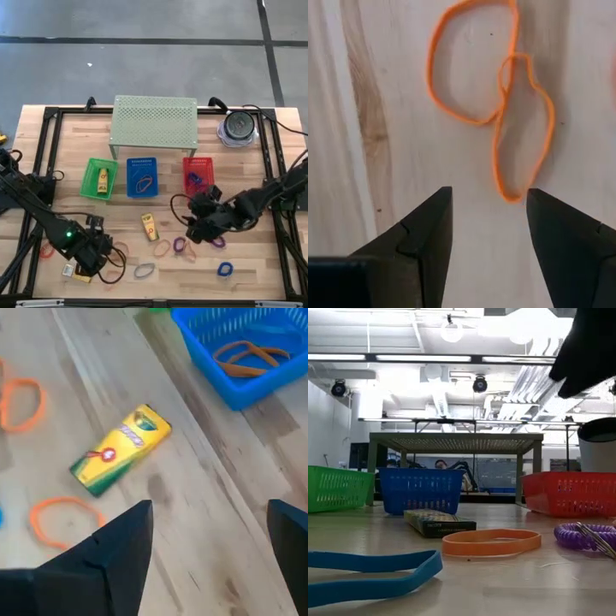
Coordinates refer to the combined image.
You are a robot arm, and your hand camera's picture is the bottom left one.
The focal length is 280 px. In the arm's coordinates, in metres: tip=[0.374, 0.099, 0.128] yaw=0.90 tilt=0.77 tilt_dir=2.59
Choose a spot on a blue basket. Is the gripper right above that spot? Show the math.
Blue basket: pixel (269, 347)
Spot straight below the gripper: (220, 547)
Error right in the picture ≈ 0.062 m
Error up in the picture ≈ 0.209 m
Picture right, in the arm's axes = (cos(yaw), sin(yaw)) = (cos(0.90), sin(0.90)) = (0.622, 0.783)
Picture up, in the arm's axes = (-sin(yaw), cos(yaw)) = (-0.783, 0.622)
Move = error right · picture right + error up · picture up = 0.062 · (0.622, 0.783) + 0.209 · (-0.783, 0.622) = (-0.125, 0.179) m
Target = tip + move = (0.374, 0.099) + (-0.125, 0.179) = (0.249, 0.278) m
Length of the move = √((-0.125)² + 0.179²) = 0.218 m
Lined up (within 0.02 m)? 0.218 ≥ 0.02, so no
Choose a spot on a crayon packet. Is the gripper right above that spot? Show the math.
Crayon packet: pixel (120, 447)
Spot straight below the gripper: (220, 547)
Error right in the picture ≈ -0.090 m
Error up in the picture ≈ 0.089 m
Picture right, in the arm's axes = (cos(yaw), sin(yaw)) = (cos(0.90), sin(0.90)) = (0.622, 0.783)
Picture up, in the arm's axes = (-sin(yaw), cos(yaw)) = (-0.783, 0.622)
Move = error right · picture right + error up · picture up = -0.090 · (0.622, 0.783) + 0.089 · (-0.783, 0.622) = (-0.126, -0.015) m
Target = tip + move = (0.374, 0.099) + (-0.126, -0.015) = (0.248, 0.084) m
Length of the move = √((-0.126)² + (-0.015)²) = 0.127 m
Lined up (within 0.02 m)? 0.127 ≥ 0.02, so no
